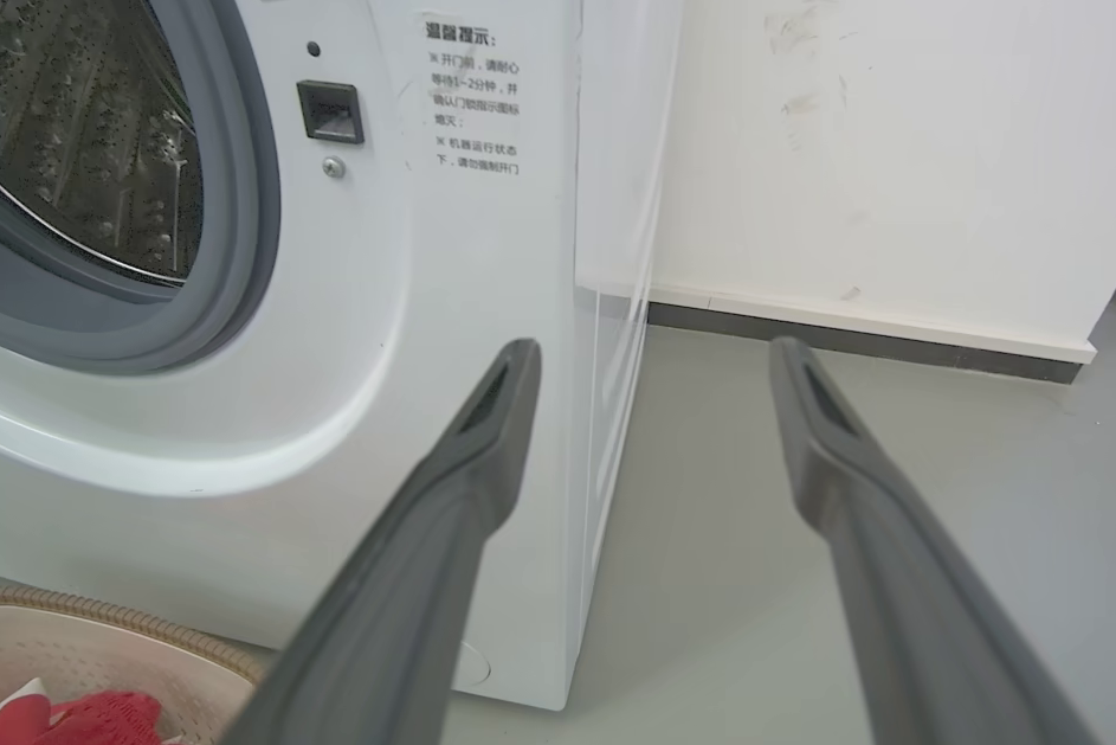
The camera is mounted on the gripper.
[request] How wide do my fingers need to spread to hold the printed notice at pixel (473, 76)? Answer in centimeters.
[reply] 3 cm
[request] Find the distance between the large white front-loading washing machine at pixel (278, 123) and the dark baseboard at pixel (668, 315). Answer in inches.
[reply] 30 in
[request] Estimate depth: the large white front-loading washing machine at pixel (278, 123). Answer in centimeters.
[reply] 23 cm
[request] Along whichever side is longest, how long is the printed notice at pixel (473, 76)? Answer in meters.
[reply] 0.05 m
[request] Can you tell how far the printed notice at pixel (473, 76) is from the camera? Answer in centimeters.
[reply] 19 cm
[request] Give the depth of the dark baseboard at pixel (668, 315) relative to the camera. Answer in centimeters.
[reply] 97 cm
